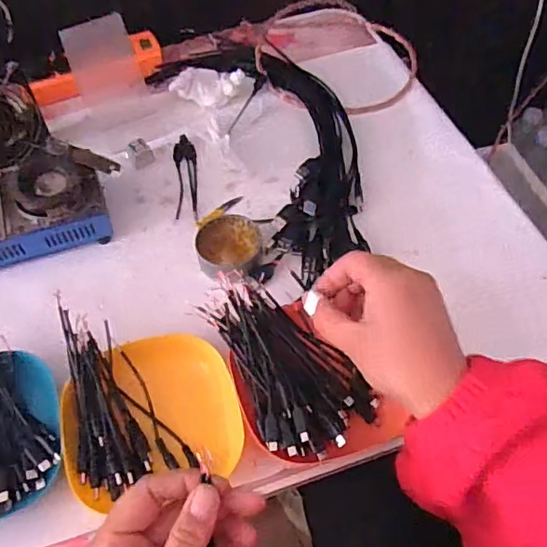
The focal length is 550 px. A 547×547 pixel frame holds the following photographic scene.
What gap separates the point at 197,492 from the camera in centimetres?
28.8

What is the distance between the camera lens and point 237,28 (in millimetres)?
760

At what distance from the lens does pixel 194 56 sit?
748 millimetres

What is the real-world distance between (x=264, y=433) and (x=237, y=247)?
194mm

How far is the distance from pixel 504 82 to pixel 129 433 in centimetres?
82.5

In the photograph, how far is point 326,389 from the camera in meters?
0.446

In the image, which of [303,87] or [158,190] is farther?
[303,87]

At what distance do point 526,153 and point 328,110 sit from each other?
1.870 feet

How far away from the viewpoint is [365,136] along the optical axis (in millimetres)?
637

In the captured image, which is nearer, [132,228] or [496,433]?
[496,433]

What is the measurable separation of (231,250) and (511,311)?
268mm

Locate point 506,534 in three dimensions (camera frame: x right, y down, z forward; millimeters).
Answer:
(142, 159, 332)

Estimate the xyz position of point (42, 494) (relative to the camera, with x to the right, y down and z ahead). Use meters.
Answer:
(-0.180, 0.172, 0.412)

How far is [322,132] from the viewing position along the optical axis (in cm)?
63.2

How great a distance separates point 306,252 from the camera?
54.4 cm

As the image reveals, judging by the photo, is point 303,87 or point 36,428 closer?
point 36,428

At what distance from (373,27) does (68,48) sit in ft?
1.271

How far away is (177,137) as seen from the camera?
64.9 cm

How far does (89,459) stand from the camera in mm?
414

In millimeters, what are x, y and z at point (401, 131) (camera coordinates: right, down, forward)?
(143, -159, 646)

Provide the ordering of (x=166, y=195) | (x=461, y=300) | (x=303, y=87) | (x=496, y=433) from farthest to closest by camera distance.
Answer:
(x=303, y=87) > (x=166, y=195) > (x=461, y=300) > (x=496, y=433)

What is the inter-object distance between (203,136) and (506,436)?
46.7cm

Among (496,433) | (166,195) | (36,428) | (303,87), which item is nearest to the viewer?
(496,433)
